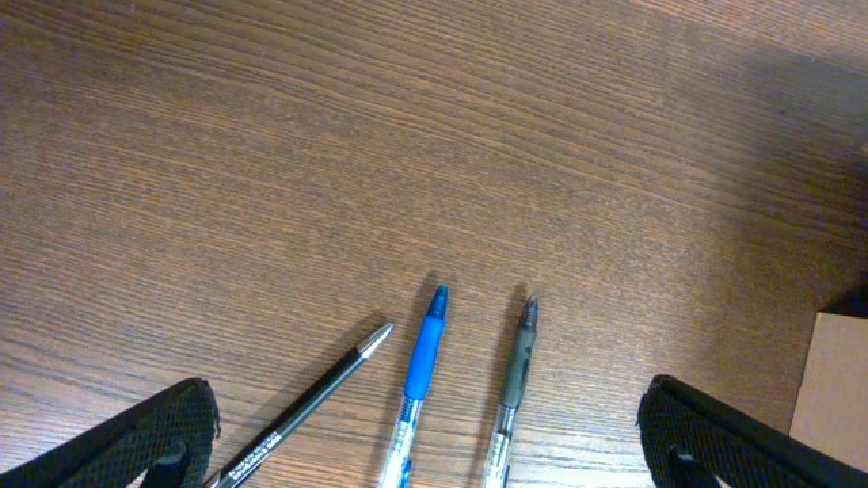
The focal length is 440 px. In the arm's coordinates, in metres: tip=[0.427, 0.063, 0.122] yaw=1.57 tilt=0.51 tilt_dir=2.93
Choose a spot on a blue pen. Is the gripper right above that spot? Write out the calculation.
Blue pen: at (396, 468)
Spot straight below the gripper: (403, 321)
Offset right in the picture ≈ -0.003 m
Offset up in the picture ≈ -0.072 m
Picture right, in the arm's axes = (cos(yaw), sin(yaw)) = (cos(1.57), sin(1.57)) = (0.001, 1.000)
Picture up, in the arm's axes = (-sin(yaw), cos(yaw)) = (-1.000, 0.001)
Move = offset right × picture right + offset up × picture up = -0.003 × (0.001, 1.000) + (-0.072) × (-1.000, 0.001) = (0.072, -0.003) m
Goal = tip + move = (0.427, 0.063) + (0.072, -0.003) = (0.499, 0.060) m
Distance to move = √(0.072² + (-0.003)²) = 0.072 m
Lined up (within 0.02 m)? 0.072 ≥ 0.02, so no
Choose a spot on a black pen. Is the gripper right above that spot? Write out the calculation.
Black pen: at (246, 462)
Spot straight below the gripper: (403, 321)
Offset right in the picture ≈ -0.074 m
Offset up in the picture ≈ -0.066 m
Picture right, in the arm's axes = (cos(yaw), sin(yaw)) = (cos(1.57), sin(1.57)) = (0.001, 1.000)
Picture up, in the arm's axes = (-sin(yaw), cos(yaw)) = (-1.000, 0.001)
Move = offset right × picture right + offset up × picture up = -0.074 × (0.001, 1.000) + (-0.066) × (-1.000, 0.001) = (0.066, -0.074) m
Goal = tip + move = (0.427, 0.063) + (0.066, -0.074) = (0.493, -0.011) m
Distance to move = √(0.066² + (-0.074)²) = 0.099 m
Lined up (within 0.02 m)? 0.099 ≥ 0.02, so no
